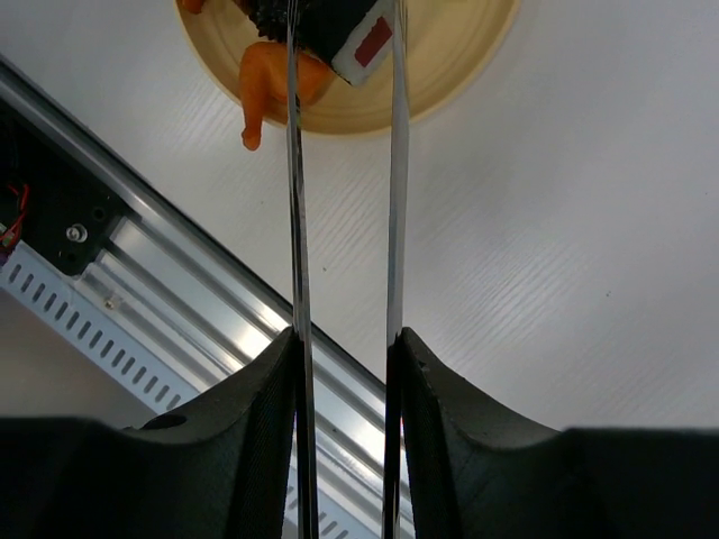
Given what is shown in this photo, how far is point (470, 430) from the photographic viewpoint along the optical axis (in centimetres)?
6.9

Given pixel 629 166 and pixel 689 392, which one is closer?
pixel 629 166

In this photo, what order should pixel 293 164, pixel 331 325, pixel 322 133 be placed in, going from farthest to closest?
pixel 331 325, pixel 293 164, pixel 322 133

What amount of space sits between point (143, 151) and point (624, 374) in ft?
1.157

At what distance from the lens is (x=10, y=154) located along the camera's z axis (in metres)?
0.289

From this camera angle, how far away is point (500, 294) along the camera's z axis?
28.5cm

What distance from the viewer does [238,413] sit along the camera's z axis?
7.7 centimetres

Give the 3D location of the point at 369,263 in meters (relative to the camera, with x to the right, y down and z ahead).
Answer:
(0.006, -0.007, 0.292)

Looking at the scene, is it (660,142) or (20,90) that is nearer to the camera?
(660,142)

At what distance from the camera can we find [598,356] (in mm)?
286

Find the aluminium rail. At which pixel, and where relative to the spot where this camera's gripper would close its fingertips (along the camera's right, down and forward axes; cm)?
(169,292), offset (-13.2, -0.6, 16.4)

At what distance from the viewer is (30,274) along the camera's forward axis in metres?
0.322

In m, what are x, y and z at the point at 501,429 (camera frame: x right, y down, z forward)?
(0.023, 0.025, 0.070)

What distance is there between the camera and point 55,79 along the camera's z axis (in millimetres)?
292

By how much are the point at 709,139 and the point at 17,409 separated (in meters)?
0.527

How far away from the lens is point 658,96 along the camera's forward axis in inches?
9.82

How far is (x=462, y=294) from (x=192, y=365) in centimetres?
20.0

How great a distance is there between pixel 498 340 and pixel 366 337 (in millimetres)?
88
